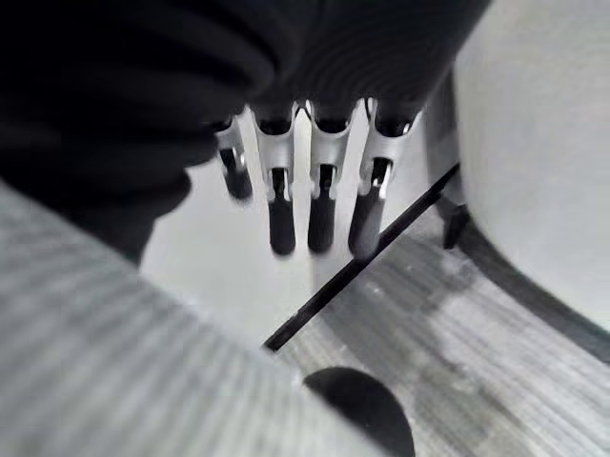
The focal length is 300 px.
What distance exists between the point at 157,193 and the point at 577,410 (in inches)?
29.04

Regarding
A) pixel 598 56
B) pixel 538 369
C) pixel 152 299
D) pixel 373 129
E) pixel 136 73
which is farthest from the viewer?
pixel 538 369

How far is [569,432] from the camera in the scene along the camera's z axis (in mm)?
493

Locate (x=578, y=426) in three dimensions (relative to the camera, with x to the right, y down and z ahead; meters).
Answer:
(0.482, 0.307, 0.494)

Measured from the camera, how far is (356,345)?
2.159 ft

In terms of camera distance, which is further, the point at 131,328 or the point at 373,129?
the point at 373,129

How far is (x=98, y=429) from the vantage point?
5.3 centimetres

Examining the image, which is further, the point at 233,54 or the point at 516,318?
the point at 516,318

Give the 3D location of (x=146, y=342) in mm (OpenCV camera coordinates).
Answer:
(-33, 23, 69)

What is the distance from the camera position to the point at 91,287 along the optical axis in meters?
0.068

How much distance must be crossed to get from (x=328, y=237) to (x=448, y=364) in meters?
0.563

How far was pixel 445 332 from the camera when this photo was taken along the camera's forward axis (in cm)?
62.2

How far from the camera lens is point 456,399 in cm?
55.6

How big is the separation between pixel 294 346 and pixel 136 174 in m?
0.679

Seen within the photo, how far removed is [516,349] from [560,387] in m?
0.084

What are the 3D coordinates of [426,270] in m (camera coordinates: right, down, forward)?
(0.315, 0.065, 0.698)

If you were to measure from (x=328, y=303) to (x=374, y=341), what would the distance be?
13.0cm

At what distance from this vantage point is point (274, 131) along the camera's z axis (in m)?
0.136

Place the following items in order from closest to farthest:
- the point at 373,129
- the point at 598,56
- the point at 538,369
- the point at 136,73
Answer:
1. the point at 136,73
2. the point at 373,129
3. the point at 598,56
4. the point at 538,369

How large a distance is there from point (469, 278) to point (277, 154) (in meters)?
0.668

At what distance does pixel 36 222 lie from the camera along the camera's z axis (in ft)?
0.218

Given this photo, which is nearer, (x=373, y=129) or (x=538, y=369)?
(x=373, y=129)

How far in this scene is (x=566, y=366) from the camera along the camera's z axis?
1.756 ft
